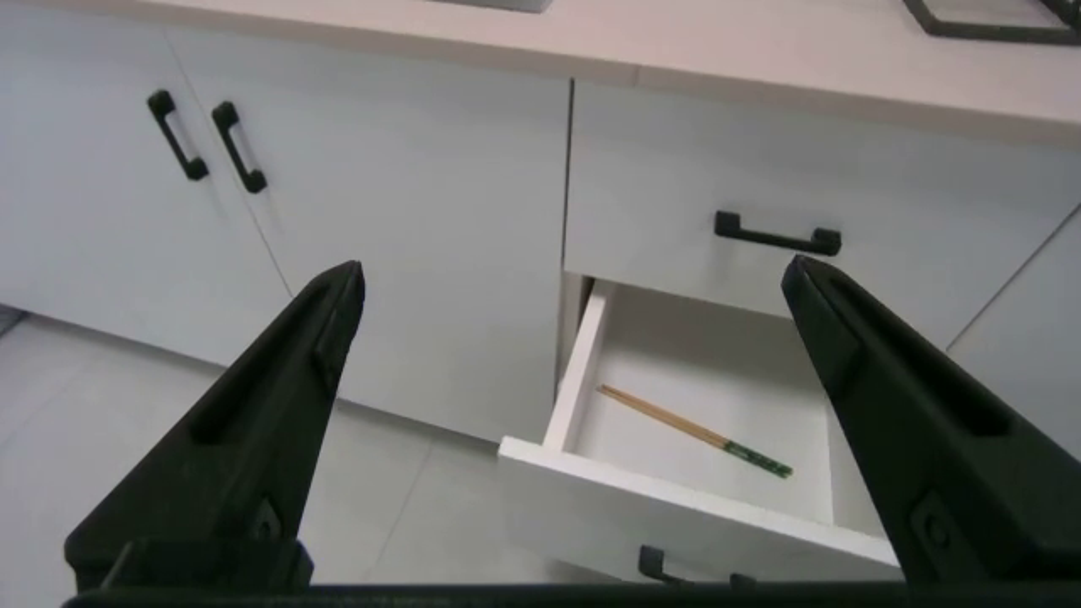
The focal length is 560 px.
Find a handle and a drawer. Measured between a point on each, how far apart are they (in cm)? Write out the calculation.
Handle: pixel (159, 102), depth: about 57.0 cm
Drawer: pixel (943, 205), depth: about 42.7 cm
Difference in the image plane: about 71.8 cm
Depth difference = 57.0 - 42.7 = 14.3 cm
Distance = sqrt(difference in the image plane^2 + depth difference^2) = sqrt(71.8^2 + 14.3^2) = 73.2 cm
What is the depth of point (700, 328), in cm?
75.1
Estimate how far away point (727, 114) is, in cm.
41.9
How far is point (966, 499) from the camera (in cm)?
7.5
